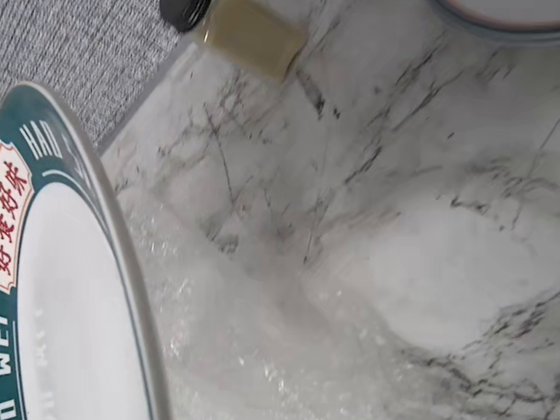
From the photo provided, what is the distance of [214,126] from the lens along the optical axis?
1.449 ft

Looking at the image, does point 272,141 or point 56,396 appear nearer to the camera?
point 56,396

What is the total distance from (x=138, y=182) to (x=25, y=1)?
20.2cm

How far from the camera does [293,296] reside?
0.35 m

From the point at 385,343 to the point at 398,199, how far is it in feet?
0.27

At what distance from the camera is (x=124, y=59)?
1.768 feet

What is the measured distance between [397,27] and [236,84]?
146 millimetres

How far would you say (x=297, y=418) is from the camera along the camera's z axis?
0.32 meters

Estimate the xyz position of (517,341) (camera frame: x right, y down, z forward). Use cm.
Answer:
(11.1, 6.1, 25.5)

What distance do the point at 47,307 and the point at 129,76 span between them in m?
0.44

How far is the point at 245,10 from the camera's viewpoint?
33.8cm

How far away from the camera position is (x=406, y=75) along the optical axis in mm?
327

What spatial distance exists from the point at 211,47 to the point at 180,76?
16.4 centimetres

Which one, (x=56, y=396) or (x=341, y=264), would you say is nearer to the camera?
(x=56, y=396)

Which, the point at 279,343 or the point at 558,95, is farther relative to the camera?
the point at 279,343

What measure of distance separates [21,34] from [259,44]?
292mm

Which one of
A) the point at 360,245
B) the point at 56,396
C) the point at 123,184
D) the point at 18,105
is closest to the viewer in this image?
the point at 18,105

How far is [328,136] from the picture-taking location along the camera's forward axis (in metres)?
0.35

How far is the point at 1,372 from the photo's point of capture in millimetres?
198

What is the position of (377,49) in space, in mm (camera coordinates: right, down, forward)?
(59, -97, 345)

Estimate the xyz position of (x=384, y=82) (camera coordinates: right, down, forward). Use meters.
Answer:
(0.062, -0.075, 0.336)

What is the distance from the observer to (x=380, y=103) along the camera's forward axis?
0.33m

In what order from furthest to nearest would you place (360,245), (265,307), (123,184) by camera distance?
(123,184)
(265,307)
(360,245)
